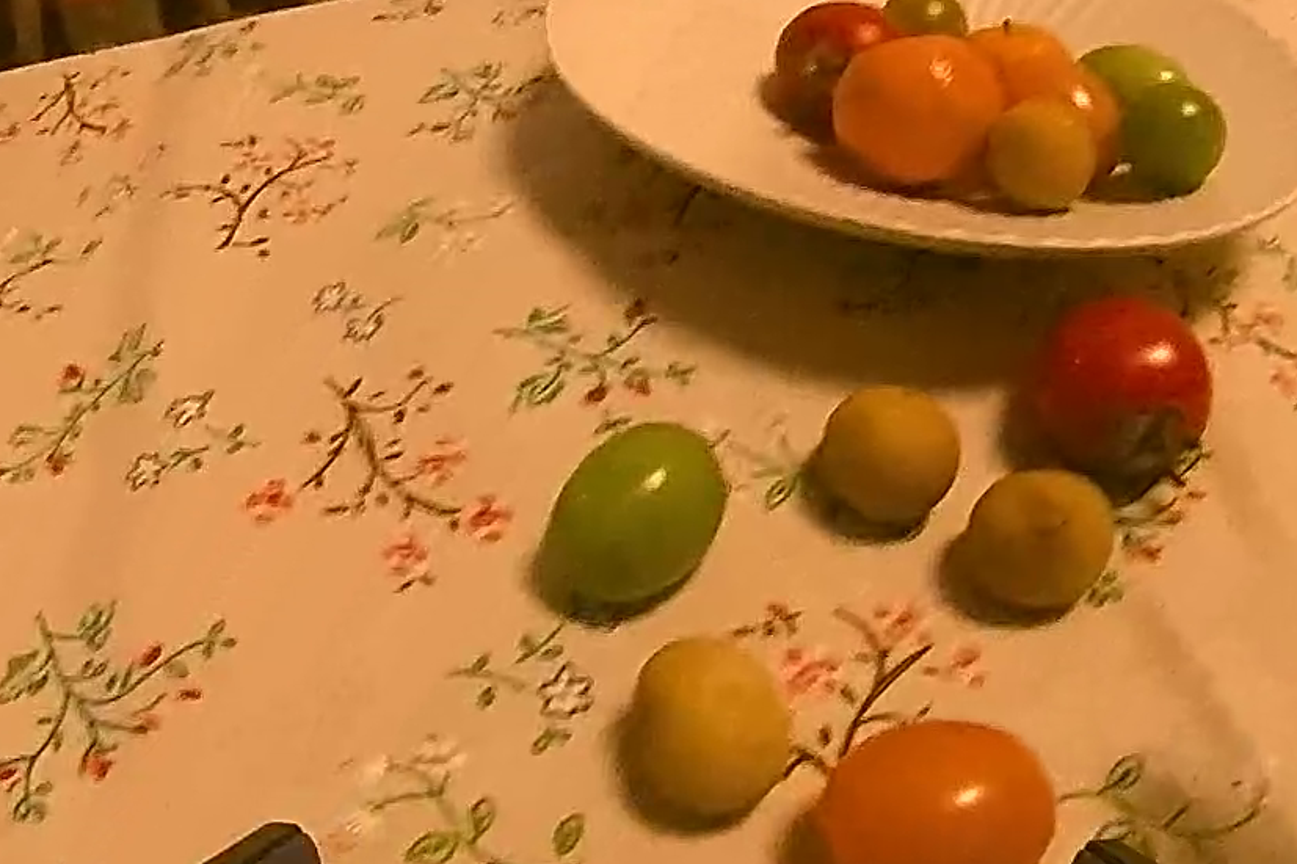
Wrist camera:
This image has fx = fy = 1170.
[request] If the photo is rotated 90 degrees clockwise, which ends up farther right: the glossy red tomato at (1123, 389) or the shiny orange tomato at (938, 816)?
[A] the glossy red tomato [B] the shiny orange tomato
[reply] [A] the glossy red tomato
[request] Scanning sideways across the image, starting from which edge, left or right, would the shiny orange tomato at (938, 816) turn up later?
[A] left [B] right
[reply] [A] left
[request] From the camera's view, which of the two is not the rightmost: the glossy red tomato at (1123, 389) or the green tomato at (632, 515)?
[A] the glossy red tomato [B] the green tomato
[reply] [B] the green tomato
